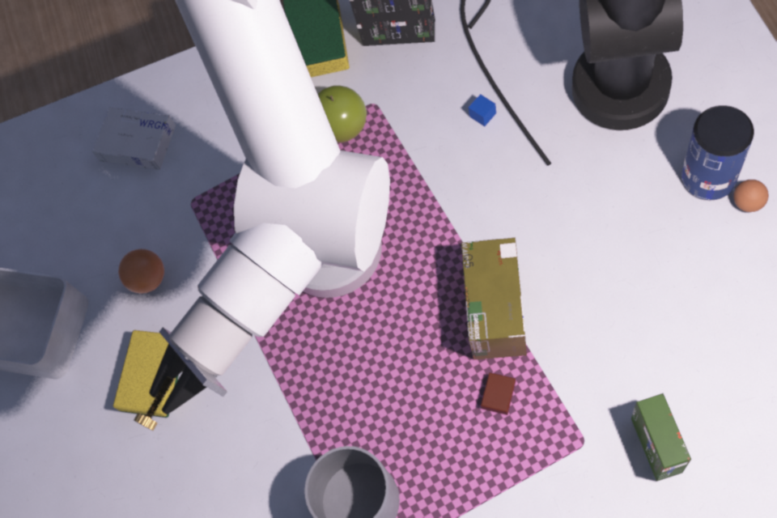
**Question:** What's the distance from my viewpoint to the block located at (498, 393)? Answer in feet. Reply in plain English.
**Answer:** The camera is 3.8 ft from the block located at (498, 393).

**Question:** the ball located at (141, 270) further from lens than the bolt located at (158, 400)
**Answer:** Yes.

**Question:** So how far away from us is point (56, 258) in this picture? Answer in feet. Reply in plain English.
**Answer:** 4.4 ft from the camera.

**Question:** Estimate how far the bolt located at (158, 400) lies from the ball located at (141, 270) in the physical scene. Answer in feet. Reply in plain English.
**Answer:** Around 1.4 ft.

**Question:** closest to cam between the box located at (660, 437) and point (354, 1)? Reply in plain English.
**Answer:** It's the box located at (660, 437).

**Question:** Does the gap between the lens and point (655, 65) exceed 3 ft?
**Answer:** Yes.

